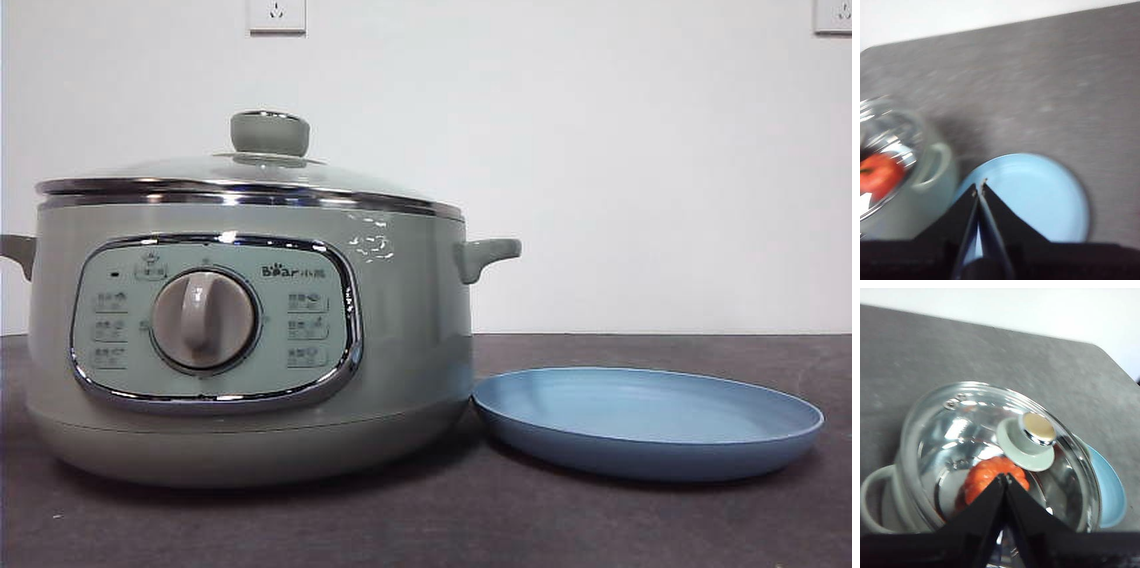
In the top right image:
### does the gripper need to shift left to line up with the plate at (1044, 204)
no

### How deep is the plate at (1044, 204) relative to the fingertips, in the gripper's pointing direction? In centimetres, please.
21.8

